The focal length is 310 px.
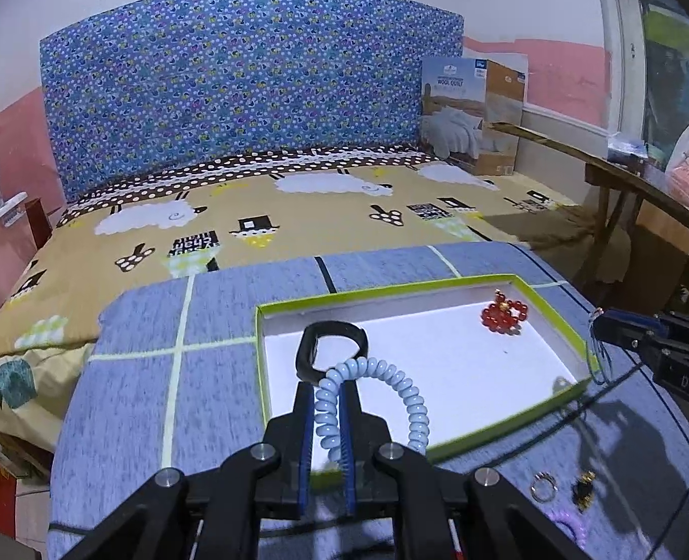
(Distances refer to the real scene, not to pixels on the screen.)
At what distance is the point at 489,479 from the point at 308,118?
4.539ft

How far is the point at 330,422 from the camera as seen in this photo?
114 millimetres

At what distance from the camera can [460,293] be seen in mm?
306

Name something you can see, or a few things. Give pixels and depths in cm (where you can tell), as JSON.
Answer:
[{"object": "green tray", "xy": [464, 384], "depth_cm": 22.7}, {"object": "blue coil bracelet", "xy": [395, 382]}]

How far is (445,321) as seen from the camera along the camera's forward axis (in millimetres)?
291

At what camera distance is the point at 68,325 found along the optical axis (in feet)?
1.093

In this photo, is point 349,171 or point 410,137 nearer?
point 349,171

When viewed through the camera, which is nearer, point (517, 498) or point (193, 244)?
point (517, 498)

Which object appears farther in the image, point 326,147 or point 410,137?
point 410,137

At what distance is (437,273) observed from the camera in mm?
361

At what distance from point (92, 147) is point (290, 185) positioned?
887 millimetres

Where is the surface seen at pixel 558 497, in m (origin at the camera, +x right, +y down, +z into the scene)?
(0.153, 0.143, 0.136)

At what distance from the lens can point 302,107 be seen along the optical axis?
1173mm

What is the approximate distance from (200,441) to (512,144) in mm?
1514

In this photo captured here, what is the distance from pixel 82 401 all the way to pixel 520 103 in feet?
5.313

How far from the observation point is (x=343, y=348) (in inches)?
10.11

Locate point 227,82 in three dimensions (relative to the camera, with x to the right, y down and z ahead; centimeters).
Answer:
(-44.3, -80.1, 99.5)

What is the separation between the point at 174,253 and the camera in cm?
52.5
